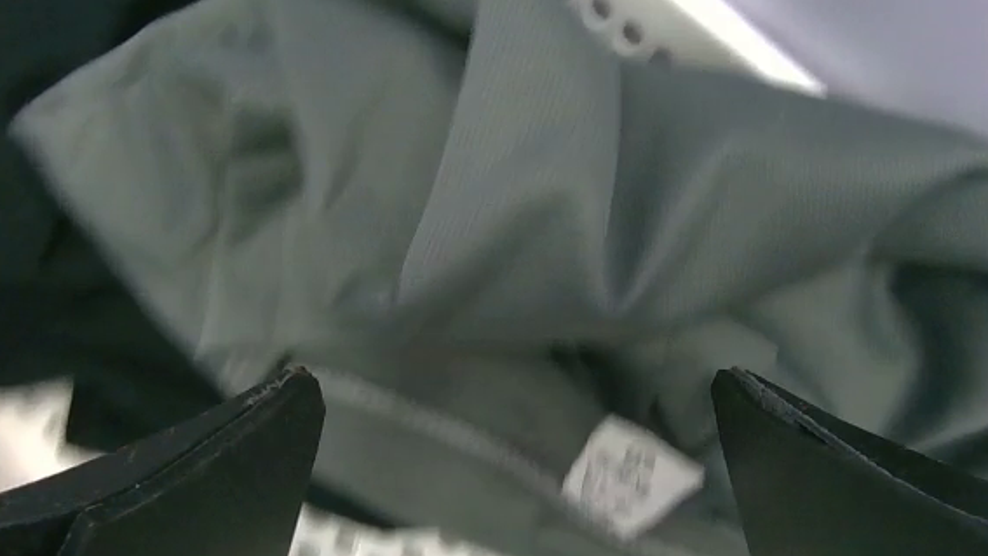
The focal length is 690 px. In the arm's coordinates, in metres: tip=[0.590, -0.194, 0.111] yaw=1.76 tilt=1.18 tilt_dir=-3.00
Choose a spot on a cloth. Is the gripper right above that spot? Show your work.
Cloth: pixel (469, 227)
Where the gripper would land: (506, 400)
Gap right in the picture ≈ -0.012 m
Gap up in the picture ≈ 0.023 m
Picture right, in the arm's axes = (cos(yaw), sin(yaw)) = (cos(1.76), sin(1.76)) = (-0.188, 0.982)
Picture up, in the arm's axes = (-sin(yaw), cos(yaw)) = (-0.982, -0.188)
Move = gap right * picture right + gap up * picture up = -0.012 * (-0.188, 0.982) + 0.023 * (-0.982, -0.188) = (-0.020, -0.016) m
Target = tip + move = (0.590, -0.194) + (-0.020, -0.016) = (0.570, -0.210) m
Length of the move = sqrt((-0.020)^2 + (-0.016)^2) = 0.026 m
Lined up (within 0.02 m)? 0.026 >= 0.02, so no
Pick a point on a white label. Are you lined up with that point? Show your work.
White label: pixel (624, 480)
Where the gripper would land: (506, 400)
Gap right in the picture ≈ 0.028 m
Gap up in the picture ≈ -0.020 m
Picture right, in the arm's axes = (cos(yaw), sin(yaw)) = (cos(1.76), sin(1.76)) = (-0.188, 0.982)
Picture up, in the arm's axes = (-sin(yaw), cos(yaw)) = (-0.982, -0.188)
Move = gap right * picture right + gap up * picture up = 0.028 * (-0.188, 0.982) + (-0.020) * (-0.982, -0.188) = (0.014, 0.031) m
Target = tip + move = (0.590, -0.194) + (0.014, 0.031) = (0.604, -0.163) m
Length of the move = sqrt(0.014^2 + 0.031^2) = 0.034 m
Lined up (within 0.02 m)? 0.034 >= 0.02, so no
